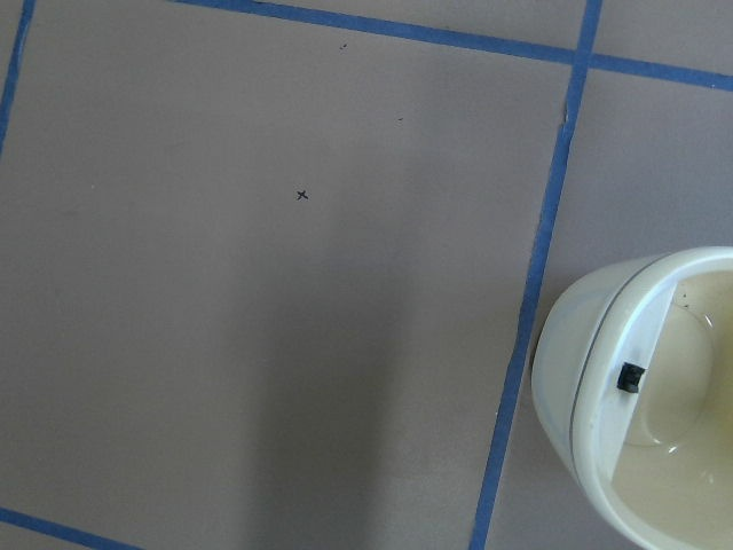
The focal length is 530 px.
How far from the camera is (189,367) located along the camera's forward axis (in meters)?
0.381

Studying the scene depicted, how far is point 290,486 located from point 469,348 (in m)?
0.158

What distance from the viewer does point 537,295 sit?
357 mm

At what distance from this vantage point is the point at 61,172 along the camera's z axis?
393 millimetres

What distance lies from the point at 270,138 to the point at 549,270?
214 mm

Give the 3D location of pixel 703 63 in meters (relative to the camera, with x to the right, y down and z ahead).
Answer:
(0.222, -0.138, 0.348)

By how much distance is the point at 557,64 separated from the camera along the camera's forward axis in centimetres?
35.7

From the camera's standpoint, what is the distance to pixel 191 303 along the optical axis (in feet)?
1.251

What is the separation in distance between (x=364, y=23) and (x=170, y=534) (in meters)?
0.390

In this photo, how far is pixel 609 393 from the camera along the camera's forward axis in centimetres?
22.4

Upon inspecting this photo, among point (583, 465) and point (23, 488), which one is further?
point (23, 488)

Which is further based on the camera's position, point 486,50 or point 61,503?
point 61,503

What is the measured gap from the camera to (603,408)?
0.733 ft

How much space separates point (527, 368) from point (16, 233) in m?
0.385

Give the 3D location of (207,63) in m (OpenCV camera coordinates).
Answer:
(-0.116, -0.151, 0.382)

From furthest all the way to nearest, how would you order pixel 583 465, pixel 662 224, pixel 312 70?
1. pixel 312 70
2. pixel 662 224
3. pixel 583 465

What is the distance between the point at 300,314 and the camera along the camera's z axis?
1.225 feet

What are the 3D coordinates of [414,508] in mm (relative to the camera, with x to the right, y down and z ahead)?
(32, 161, 363)

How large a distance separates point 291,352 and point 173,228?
124 millimetres

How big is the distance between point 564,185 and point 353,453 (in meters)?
0.233

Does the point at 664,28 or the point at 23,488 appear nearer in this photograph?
the point at 664,28

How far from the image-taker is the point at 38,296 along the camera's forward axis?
39.3 cm

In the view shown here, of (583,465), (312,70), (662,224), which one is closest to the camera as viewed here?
(583,465)
